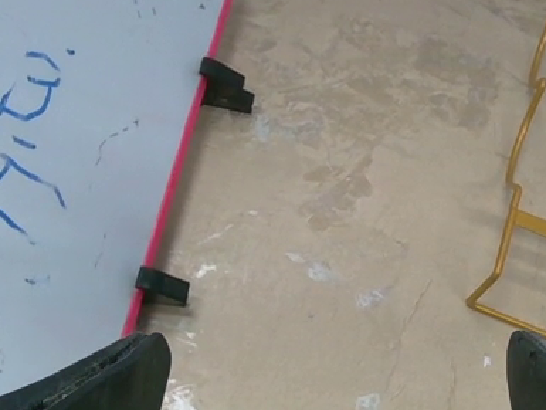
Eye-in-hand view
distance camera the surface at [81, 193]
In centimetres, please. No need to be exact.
Roughly 34 cm.
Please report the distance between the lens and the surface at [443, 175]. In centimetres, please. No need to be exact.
Roughly 44 cm.
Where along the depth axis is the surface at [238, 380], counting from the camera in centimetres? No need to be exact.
Roughly 37 cm.
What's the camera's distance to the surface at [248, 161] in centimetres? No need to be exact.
Roughly 44 cm.
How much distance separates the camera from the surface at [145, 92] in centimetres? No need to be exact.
Roughly 39 cm.
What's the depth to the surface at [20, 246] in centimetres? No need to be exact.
Roughly 31 cm.
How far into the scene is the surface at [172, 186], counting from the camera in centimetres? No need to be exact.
Roughly 39 cm.
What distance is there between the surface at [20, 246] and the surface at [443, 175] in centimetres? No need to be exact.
Roughly 28 cm.
